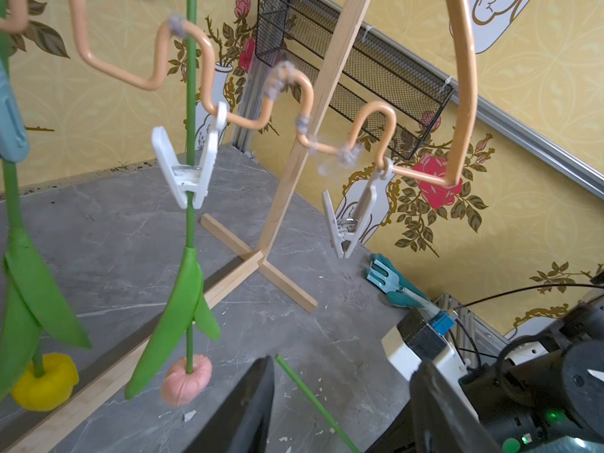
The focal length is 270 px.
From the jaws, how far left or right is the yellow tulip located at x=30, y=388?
23.2cm to the left.
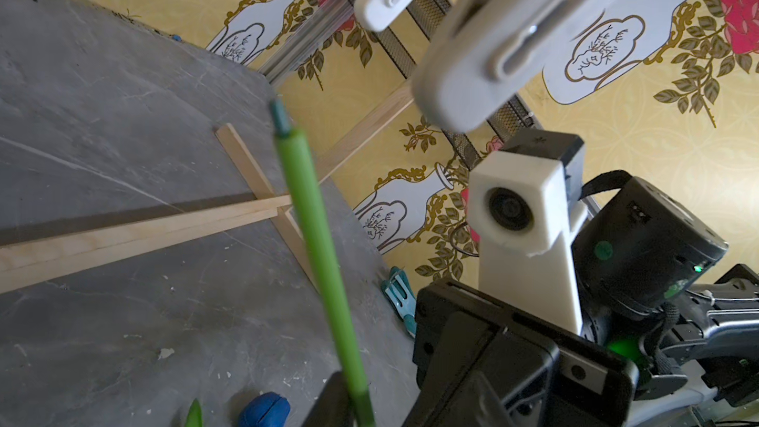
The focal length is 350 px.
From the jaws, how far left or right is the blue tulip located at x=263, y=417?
11.0cm to the left.
